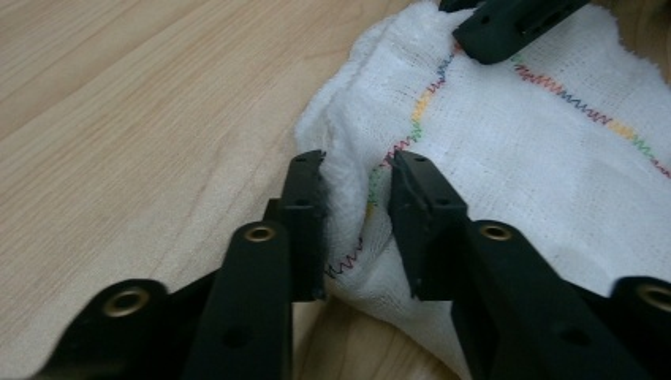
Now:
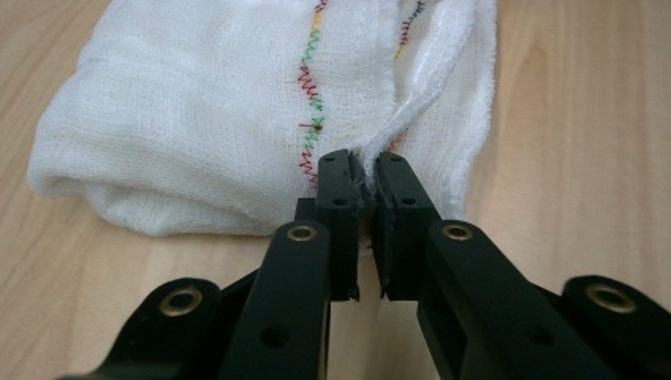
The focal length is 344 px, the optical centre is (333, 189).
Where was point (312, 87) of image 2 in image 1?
out of view
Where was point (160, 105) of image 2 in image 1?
hidden
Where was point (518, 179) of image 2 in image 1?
out of view
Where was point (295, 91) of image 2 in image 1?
out of view
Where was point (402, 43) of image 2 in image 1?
out of view
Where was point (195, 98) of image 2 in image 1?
hidden
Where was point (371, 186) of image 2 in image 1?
moved
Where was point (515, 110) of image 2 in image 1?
out of view
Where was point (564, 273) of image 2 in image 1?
out of view
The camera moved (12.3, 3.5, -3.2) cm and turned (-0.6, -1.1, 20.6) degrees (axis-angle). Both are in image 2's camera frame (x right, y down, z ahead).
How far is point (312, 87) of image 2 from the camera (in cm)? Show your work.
Match in image 1: out of view, so can't triangulate
Estimated depth ~ 11.1 cm
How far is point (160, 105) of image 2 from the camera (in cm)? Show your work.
Match in image 1: hidden, so can't triangulate
Estimated depth ~ 10.4 cm
